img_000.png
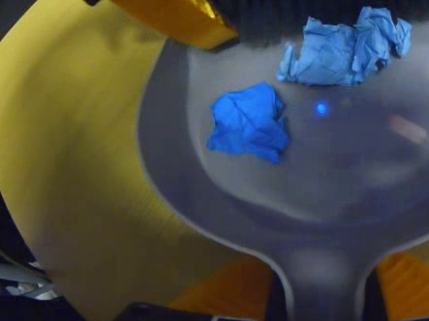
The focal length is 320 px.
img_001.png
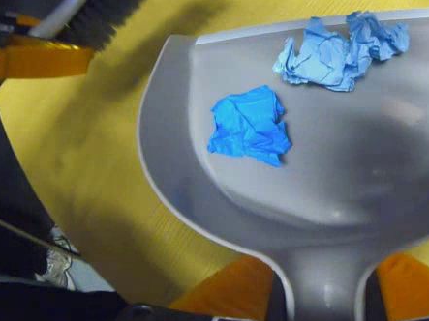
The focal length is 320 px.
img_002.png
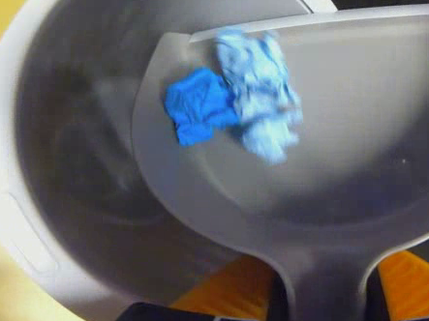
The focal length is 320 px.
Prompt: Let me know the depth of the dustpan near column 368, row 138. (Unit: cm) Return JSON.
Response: {"value_cm": 15.1}

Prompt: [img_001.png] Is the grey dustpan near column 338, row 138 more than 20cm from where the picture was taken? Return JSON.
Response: {"value": false}

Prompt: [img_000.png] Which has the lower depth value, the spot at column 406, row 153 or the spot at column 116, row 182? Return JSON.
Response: {"value": "spot at column 406, row 153"}

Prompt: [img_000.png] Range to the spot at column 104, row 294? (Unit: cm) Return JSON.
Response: {"value_cm": 20.9}

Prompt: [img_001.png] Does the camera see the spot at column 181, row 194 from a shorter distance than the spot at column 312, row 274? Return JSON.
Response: {"value": false}

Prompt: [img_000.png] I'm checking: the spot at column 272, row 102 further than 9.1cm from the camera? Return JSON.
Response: {"value": true}

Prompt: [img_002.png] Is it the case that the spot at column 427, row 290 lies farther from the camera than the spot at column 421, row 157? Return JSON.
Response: {"value": false}

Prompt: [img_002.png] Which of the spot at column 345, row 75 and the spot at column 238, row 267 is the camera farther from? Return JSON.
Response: {"value": "spot at column 345, row 75"}

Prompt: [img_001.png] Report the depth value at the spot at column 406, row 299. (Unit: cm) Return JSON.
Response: {"value_cm": 8.1}

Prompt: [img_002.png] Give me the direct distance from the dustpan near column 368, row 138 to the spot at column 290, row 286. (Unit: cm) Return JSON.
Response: {"value_cm": 10.0}

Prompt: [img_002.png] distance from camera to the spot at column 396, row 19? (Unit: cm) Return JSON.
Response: {"value_cm": 13.4}

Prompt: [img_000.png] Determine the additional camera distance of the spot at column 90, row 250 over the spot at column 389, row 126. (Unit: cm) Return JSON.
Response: {"value_cm": 8.2}

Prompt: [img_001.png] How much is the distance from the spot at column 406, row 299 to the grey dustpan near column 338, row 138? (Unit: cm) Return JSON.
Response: {"value_cm": 10.6}

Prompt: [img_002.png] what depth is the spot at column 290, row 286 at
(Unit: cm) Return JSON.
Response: {"value_cm": 10.5}

